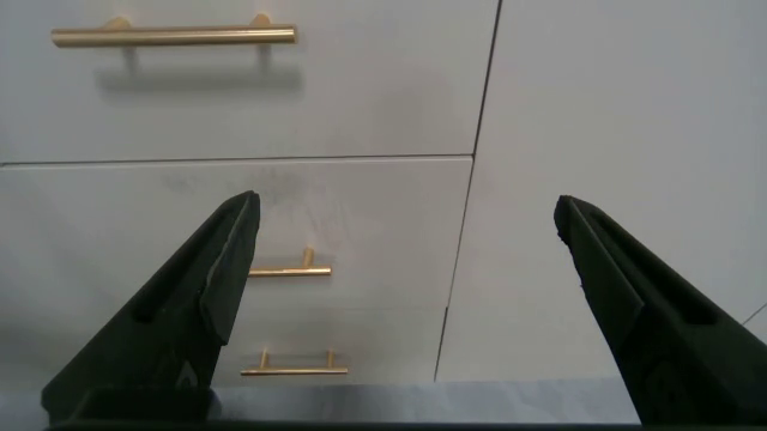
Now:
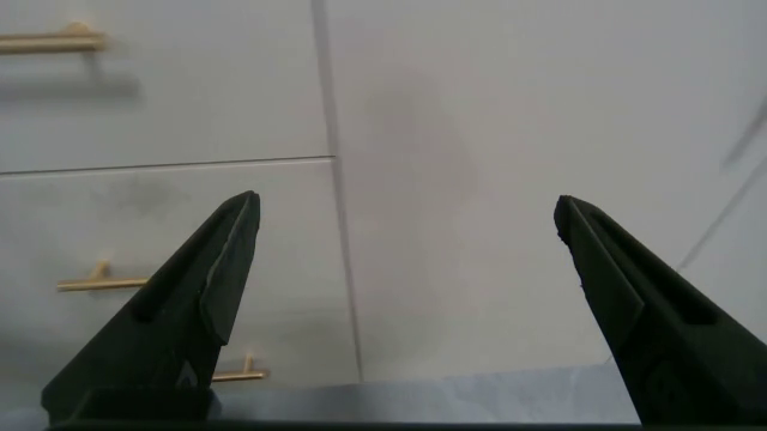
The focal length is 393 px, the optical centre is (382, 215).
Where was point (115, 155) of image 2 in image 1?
[263, 146]
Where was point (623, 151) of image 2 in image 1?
out of view
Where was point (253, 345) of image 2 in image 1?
[338, 339]
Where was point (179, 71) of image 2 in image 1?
[350, 62]
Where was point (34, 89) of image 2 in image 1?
[205, 81]
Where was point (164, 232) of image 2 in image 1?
[287, 225]
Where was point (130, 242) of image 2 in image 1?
hidden
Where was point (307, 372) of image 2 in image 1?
[382, 367]
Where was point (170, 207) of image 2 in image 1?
[300, 199]
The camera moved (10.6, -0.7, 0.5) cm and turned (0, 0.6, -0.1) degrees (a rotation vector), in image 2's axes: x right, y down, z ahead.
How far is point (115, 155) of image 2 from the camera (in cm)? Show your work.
Match in image 1: (263, 146)
Lens distortion: small
Corrected for the turn = (263, 146) rotated by (0, -0.6, 0.1) degrees = (259, 146)
Parallax in x = 259 − 115 = 144 px
Pixels from centre = 259 − 382 = -123 px
Depth = (focal length × move right − pixels from centre × move ahead) / parallax = (393 × 10.6 − (-123) × 0.5) / 144 = (4165.8 − (-61.5)) / 144 = 4227.3 / 144 = 29.4 cm
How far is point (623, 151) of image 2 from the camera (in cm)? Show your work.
Match in image 1: out of view, so can't triangulate
Estimated depth ≈ 31.5 cm
